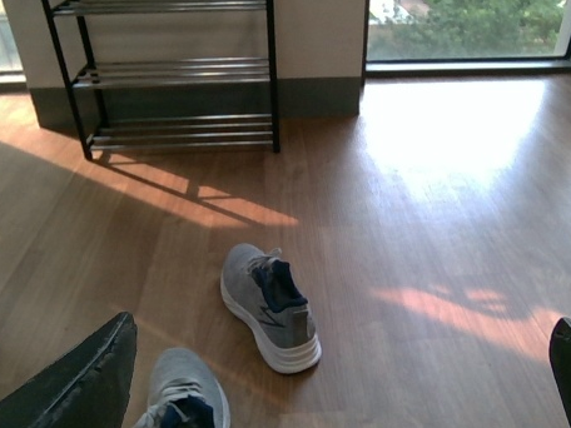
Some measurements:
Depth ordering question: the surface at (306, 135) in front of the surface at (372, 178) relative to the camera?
no
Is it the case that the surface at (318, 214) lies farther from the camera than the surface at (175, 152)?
no
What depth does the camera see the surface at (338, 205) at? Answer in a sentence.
From where the picture was taken, the surface at (338, 205) is about 1.077 m away.
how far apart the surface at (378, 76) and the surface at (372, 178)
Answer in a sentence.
The Euclidean distance from the surface at (378, 76) to the surface at (372, 178) measures 0.700 m.
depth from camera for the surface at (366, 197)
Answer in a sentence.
Looking through the camera, the surface at (366, 197) is about 1.112 m away.
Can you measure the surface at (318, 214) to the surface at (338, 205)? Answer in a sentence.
The Euclidean distance from the surface at (318, 214) to the surface at (338, 205) measures 0.057 m.
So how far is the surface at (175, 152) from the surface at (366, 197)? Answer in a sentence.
The vector from the surface at (175, 152) to the surface at (366, 197) has a length of 0.523 m.
